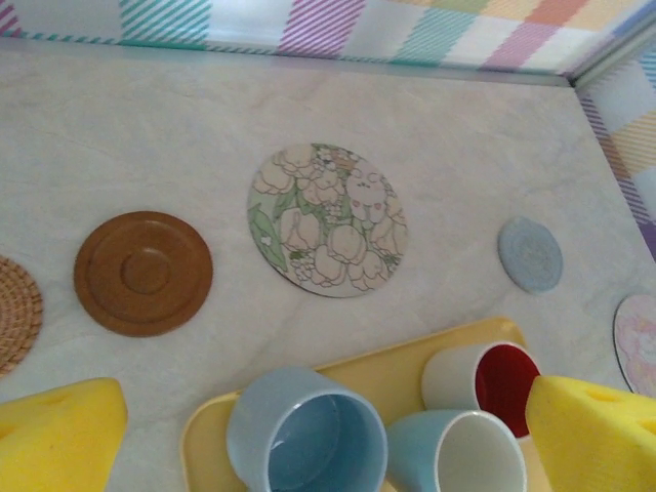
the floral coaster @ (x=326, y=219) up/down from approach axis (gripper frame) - Down: 0.091 metres
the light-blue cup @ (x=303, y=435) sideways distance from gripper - Left: 0.016 metres
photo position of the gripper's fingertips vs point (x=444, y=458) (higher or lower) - Higher
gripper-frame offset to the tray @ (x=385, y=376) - Right: 0.062 metres, down: 0.214 metres and forward: 0.230 metres
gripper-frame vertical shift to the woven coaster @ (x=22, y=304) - Down: 0.100 metres
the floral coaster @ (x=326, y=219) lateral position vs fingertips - Right: 0.005 metres
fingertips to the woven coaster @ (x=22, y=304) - 0.311 metres
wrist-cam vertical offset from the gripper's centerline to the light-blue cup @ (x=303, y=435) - Down: 0.220 metres
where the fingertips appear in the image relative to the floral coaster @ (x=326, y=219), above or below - Below
